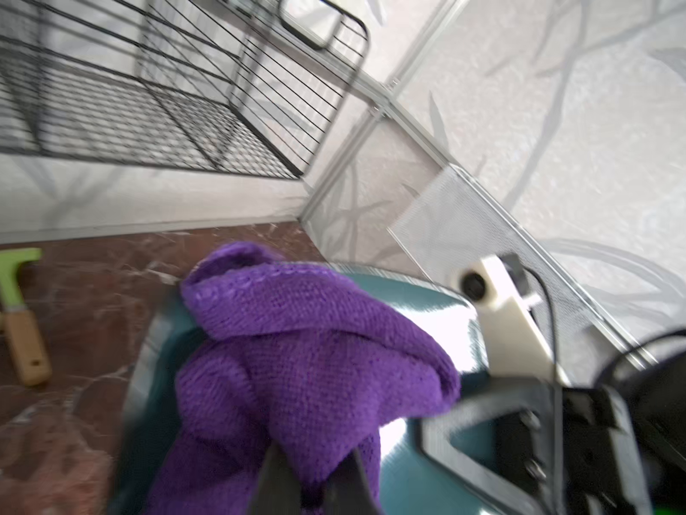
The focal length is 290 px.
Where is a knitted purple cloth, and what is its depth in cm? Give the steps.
Pixel: (314, 365)
Edge pixels: (178, 375), (427, 415)
Size in pixels = √((427 - 178)² + (415 - 375)²) = 252 px
Actual size ≈ 7.1 cm
Depth = focal length × actual size / size in pixels = 290 × 7.1 / 252 = 8.2 cm
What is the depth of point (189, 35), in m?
0.342
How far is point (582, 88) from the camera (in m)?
0.518
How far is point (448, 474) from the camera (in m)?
0.138
